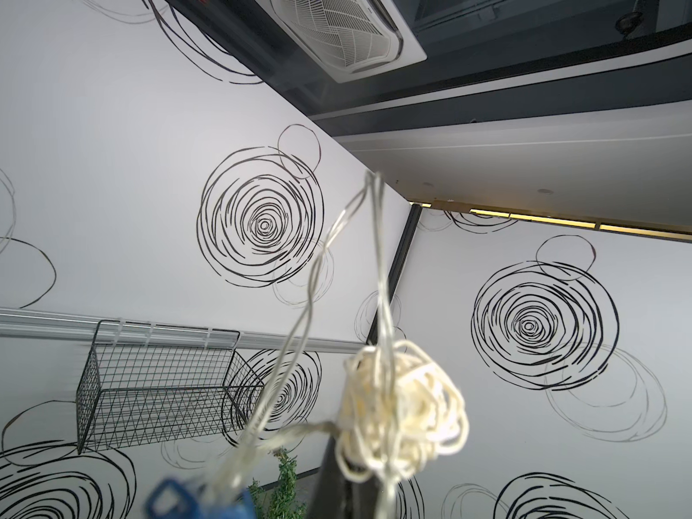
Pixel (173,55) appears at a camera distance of 0.508 m.
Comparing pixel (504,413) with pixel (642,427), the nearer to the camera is pixel (642,427).
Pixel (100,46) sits 0.449 m from the camera.
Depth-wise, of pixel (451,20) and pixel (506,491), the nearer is pixel (506,491).
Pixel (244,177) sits 0.637 m from the camera.
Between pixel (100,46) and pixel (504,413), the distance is 1.077 m.
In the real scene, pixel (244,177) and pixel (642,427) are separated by 0.956 m, point to point.
